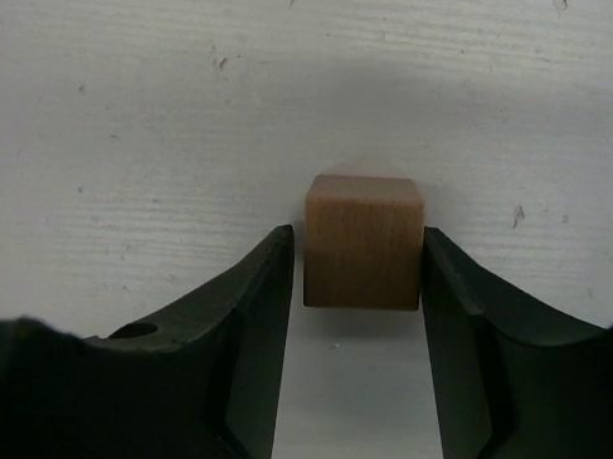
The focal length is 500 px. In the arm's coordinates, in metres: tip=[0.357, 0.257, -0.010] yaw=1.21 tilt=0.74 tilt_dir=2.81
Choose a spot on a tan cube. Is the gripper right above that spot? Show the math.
Tan cube: at (364, 221)
Spot straight below the gripper: (360, 229)
Error right in the picture ≈ 0.002 m
Error up in the picture ≈ 0.007 m
Picture right, in the arm's axes = (cos(yaw), sin(yaw)) = (cos(1.21), sin(1.21)) = (0.353, 0.936)
Picture up, in the arm's axes = (-sin(yaw), cos(yaw)) = (-0.936, 0.353)
Move = error right × picture right + error up × picture up = 0.002 × (0.353, 0.936) + 0.007 × (-0.936, 0.353) = (-0.006, 0.004) m
Target = tip + move = (0.357, 0.257) + (-0.006, 0.004) = (0.351, 0.261) m
Length of the move = √((-0.006)² + 0.004²) = 0.007 m
Lined up (within 0.02 m)? 0.007 < 0.02, so yes
